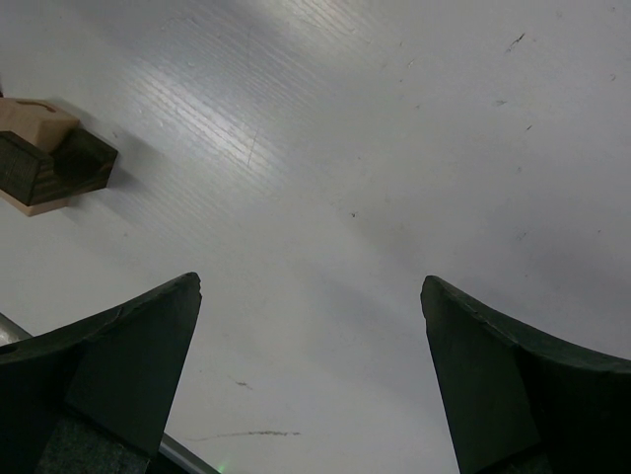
**Question:** In gripper-forward terms, how far away is the light tan cube @ 37,120 from the tips? Measure in mm. Format: JSON
**Answer:** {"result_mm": 115}

**Question:** Is the light tan cube @ 37,120 left or right of the robot hand? Format: JSON
**Answer:** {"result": "left"}

